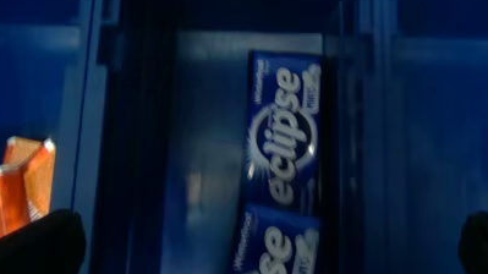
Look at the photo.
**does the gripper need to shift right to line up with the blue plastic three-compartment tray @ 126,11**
No.

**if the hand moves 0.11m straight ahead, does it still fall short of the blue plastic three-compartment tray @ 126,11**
No.

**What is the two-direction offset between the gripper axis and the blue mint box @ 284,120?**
It's 1mm right and 28mm down.

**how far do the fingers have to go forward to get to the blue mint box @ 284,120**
I'd say 84mm.

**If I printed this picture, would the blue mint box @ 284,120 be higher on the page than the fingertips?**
Yes.

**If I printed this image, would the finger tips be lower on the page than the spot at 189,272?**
No.

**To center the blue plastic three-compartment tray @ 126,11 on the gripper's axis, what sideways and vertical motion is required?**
Shift 57mm left and 29mm up.

